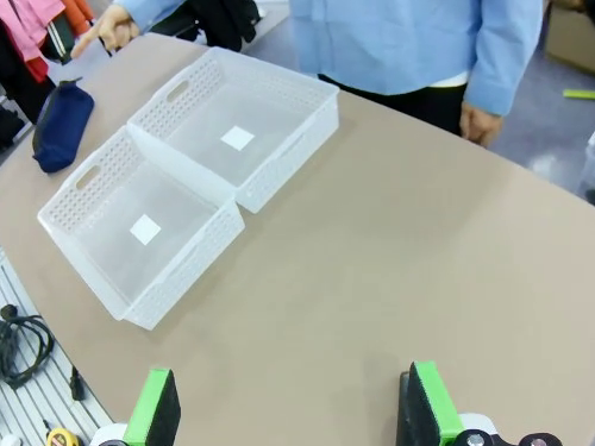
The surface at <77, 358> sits 541 mm from the camera.
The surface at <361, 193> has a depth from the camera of 575 mm.
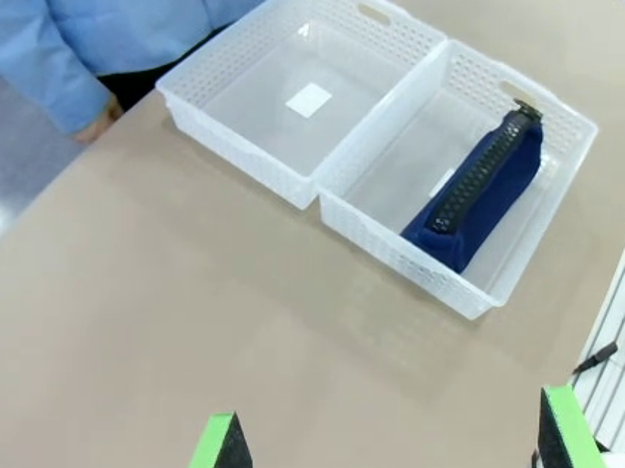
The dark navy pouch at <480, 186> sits 508 mm from the camera.
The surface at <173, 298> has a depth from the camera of 526 mm.
